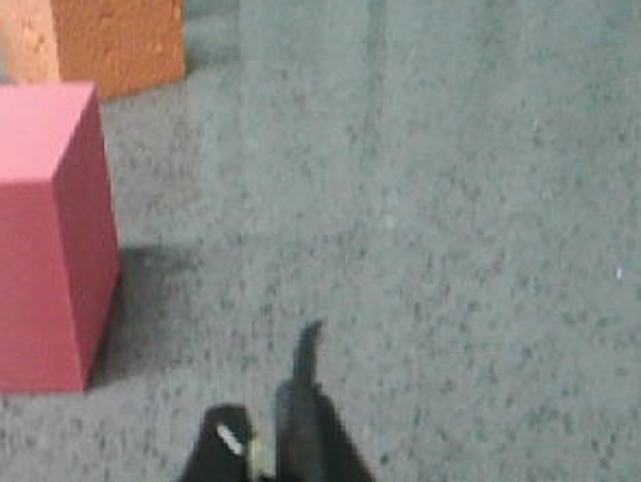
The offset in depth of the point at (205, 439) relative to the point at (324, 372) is -170 mm.
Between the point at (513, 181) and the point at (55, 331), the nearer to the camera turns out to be the point at (55, 331).
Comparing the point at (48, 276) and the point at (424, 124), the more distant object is the point at (424, 124).
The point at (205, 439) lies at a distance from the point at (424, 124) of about 317 mm.
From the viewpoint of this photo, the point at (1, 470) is 245 mm away.
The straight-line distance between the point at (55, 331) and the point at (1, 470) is 35 mm.
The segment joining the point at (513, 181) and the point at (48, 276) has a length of 173 mm.
